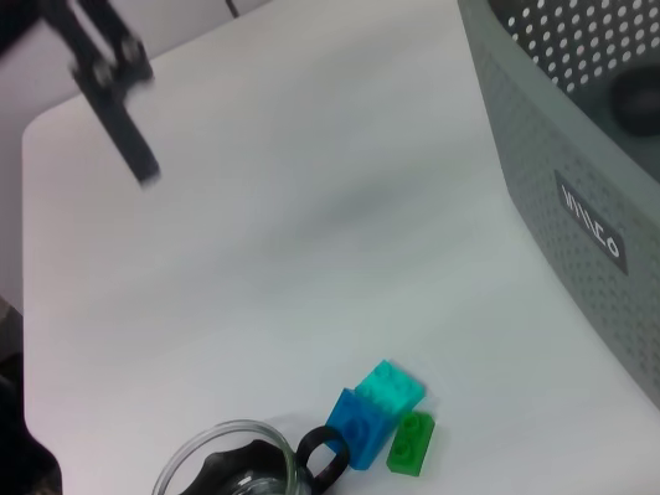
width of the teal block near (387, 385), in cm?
3.2cm
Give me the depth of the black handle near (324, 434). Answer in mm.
It's roughly 371mm from the lens.
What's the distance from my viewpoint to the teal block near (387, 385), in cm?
Looks like 41.0cm.
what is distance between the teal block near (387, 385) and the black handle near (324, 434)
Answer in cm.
Estimated: 5.3cm.
